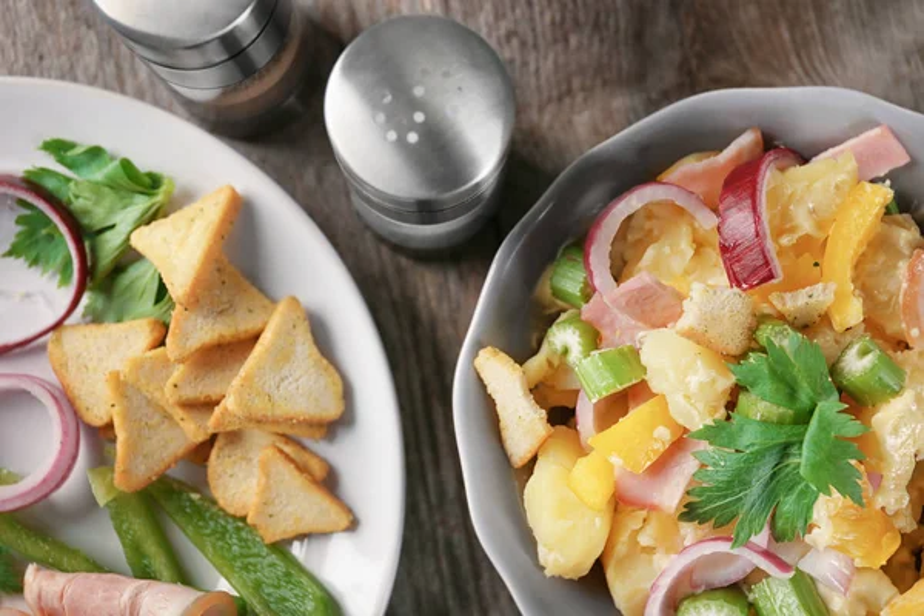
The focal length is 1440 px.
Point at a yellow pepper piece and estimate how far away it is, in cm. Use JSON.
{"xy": [850, 248], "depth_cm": 31.8}
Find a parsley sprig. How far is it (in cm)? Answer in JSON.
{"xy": [778, 450], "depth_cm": 31.2}
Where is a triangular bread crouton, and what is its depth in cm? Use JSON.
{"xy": [284, 378], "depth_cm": 36.3}
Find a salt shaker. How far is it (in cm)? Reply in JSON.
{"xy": [421, 130], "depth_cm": 34.0}
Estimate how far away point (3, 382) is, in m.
0.37
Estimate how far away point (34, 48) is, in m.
0.39
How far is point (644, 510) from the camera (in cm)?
32.7
